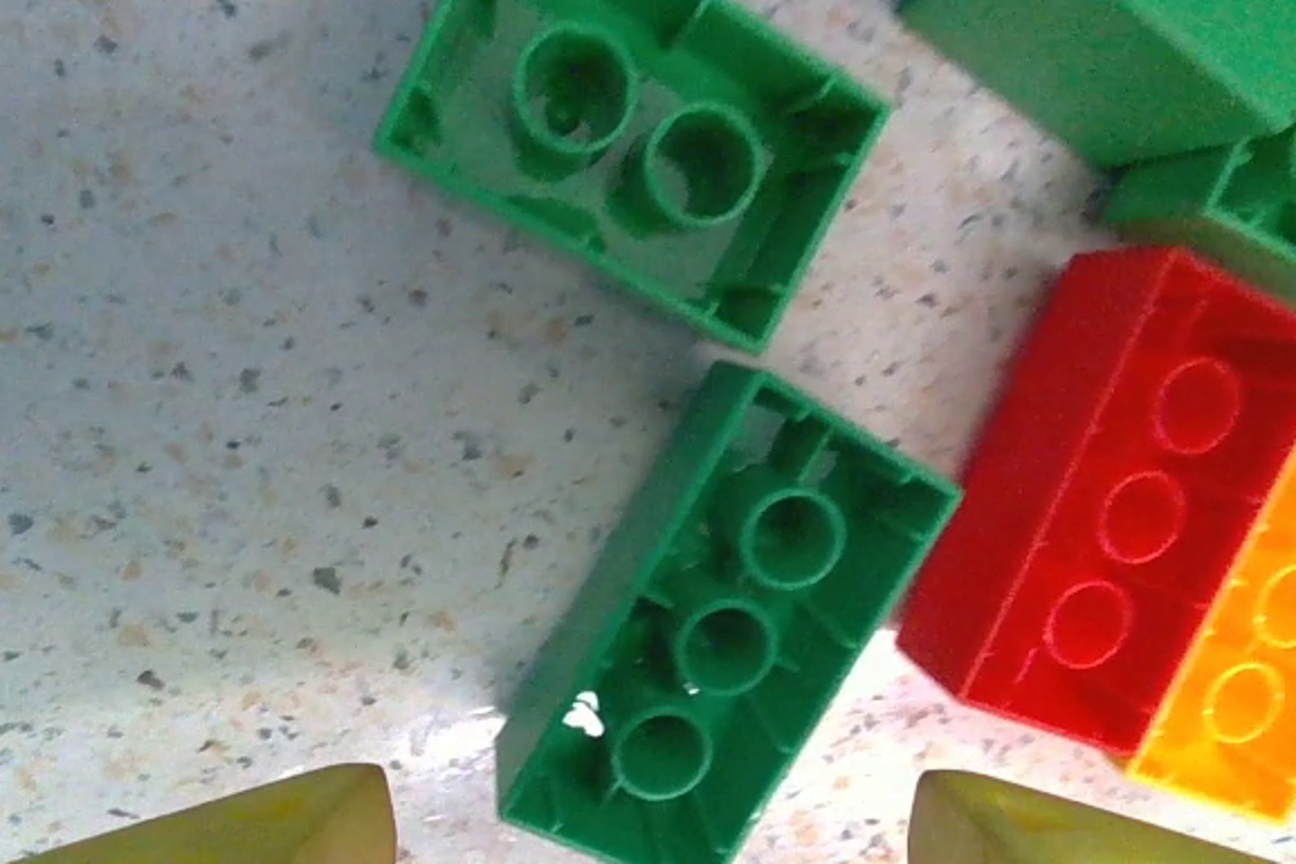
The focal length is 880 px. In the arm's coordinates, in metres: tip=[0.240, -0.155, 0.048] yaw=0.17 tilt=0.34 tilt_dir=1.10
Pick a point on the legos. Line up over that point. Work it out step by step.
Legos: at (728, 631)
Going straight down, the gripper lands at: (614, 717)
Offset right in the picture: about 0.016 m
Offset up in the picture: about 0.010 m
Picture right, in the arm's axes = (cos(yaw), sin(yaw)) = (cos(0.17), sin(0.17)) = (0.986, 0.169)
Picture up, in the arm's axes = (-sin(yaw), cos(yaw)) = (-0.169, 0.986)
Move = offset right * picture right + offset up * picture up = 0.016 * (0.986, 0.169) + 0.010 * (-0.169, 0.986) = (0.014, 0.013) m
Target = tip + move = (0.240, -0.155) + (0.014, 0.013) = (0.254, -0.142) m
Distance to move = sqrt(0.014^2 + 0.013^2) = 0.019 m
Lined up already (within 0.02 m)? 0.019 < 0.02, so yes
